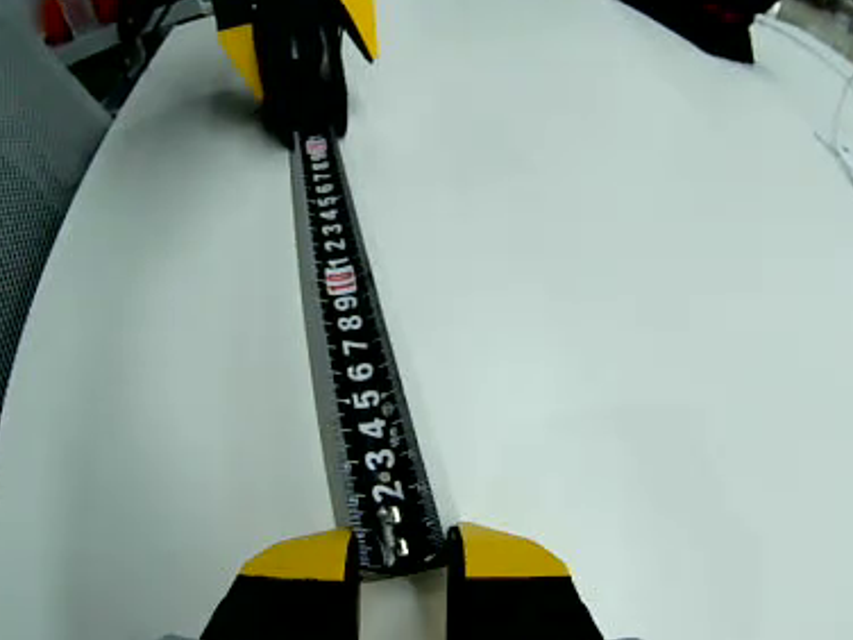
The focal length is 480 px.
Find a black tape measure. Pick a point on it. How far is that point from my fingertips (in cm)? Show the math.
Where the fingertips would meet: pixel (418, 511), depth ≈ 12.5 cm
Black tape measure: pixel (377, 468), depth ≈ 12.8 cm
Forward = object depth - fingertip depth = 12.8 - 12.5 = 0.3 cm
Right of the fingertips ≈ -1.1 cm
Down from the fingertips ≈ -1.2 cm
Total distance = √(forward² + right² + down²) = √(0.3² + (-1.1)² + (-1.2)²) = 1.7 cm
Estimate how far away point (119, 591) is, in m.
0.110
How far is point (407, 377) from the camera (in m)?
0.162
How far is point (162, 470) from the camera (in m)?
0.139
